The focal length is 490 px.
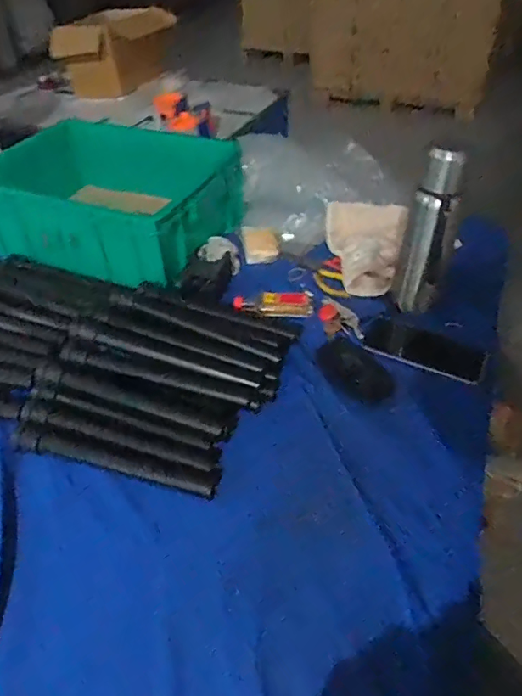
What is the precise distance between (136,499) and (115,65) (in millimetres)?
1524

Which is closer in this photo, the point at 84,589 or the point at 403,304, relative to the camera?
the point at 84,589

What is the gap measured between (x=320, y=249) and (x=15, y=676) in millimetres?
756

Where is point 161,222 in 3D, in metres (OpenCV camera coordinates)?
(-0.146, -0.184, 0.721)

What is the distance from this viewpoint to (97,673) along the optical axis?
42.3cm

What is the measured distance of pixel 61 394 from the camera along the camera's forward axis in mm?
622

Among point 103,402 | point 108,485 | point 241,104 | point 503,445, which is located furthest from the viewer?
point 241,104

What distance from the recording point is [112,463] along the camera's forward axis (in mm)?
564

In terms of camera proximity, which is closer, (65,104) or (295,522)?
(295,522)

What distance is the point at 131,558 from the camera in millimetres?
495

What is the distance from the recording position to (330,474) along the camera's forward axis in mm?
548

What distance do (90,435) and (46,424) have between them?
2.11 inches

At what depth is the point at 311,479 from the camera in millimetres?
547

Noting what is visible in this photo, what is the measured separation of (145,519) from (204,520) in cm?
6.4

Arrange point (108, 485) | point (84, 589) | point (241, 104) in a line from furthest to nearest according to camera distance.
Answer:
point (241, 104) → point (108, 485) → point (84, 589)

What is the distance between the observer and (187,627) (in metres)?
0.446

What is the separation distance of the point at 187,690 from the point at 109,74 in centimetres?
171.8

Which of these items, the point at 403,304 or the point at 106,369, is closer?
the point at 106,369

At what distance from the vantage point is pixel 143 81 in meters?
1.651

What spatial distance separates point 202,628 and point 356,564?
6.20 inches

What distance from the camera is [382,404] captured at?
621mm

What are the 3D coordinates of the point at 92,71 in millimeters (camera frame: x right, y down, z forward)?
(-543, -888, 1582)

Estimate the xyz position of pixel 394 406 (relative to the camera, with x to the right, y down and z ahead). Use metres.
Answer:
(0.168, 0.073, 0.614)
